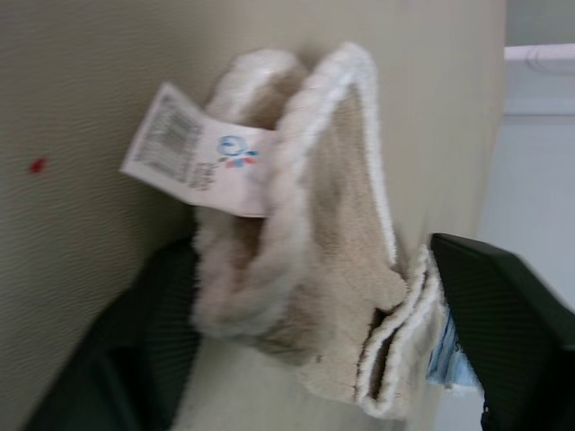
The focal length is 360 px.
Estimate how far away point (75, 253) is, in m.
0.070
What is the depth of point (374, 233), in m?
0.160
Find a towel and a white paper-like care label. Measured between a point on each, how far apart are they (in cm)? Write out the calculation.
Towel: at (270, 300), depth ≈ 7.0 cm
White paper-like care label: at (204, 161), depth ≈ 8.2 cm
Gap in the image plane ≈ 3.4 cm
Depth gap = 8.2 − 7.0 = 1.2 cm
Distance = √(gap in the image plane² + depth gap²) = √(3.4² + 1.2²) = 3.6 cm
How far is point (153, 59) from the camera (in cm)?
7.5
